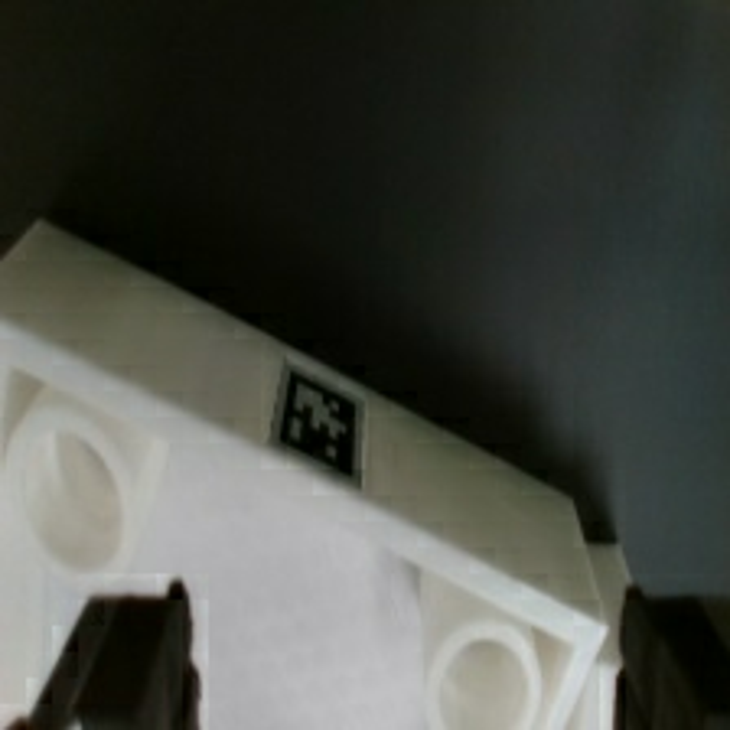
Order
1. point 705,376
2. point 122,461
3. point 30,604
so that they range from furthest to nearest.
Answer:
point 30,604, point 705,376, point 122,461

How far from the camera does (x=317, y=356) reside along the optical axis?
0.150 m

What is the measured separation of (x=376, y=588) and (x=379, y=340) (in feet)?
0.173

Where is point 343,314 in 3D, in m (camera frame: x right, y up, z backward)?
(-0.008, 0.007, -0.146)

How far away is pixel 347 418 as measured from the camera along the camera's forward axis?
14.2 centimetres

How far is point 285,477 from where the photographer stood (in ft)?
0.408

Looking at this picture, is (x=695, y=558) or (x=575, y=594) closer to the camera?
(x=575, y=594)

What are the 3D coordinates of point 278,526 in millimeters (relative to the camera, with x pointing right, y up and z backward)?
(-30, -30, -167)

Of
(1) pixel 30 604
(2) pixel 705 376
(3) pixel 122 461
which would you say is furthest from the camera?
(1) pixel 30 604

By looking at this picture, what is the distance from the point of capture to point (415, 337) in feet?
0.486

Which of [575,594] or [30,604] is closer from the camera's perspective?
[575,594]

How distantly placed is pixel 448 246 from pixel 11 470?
0.115 metres

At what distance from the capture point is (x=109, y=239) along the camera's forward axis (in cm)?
14.1

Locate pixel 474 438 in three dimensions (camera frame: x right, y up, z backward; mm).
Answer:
(32, -14, -157)

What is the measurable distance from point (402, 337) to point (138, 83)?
79 mm

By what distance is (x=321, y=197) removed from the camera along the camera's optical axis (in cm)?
13.7

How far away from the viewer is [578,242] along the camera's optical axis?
14.0 cm

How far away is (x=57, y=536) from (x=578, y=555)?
142 millimetres

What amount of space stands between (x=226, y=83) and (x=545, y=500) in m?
0.112

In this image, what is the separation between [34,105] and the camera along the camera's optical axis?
0.132m

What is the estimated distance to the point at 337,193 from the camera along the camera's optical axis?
13.7 centimetres

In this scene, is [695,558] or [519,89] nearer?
[519,89]

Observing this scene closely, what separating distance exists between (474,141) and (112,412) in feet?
0.315
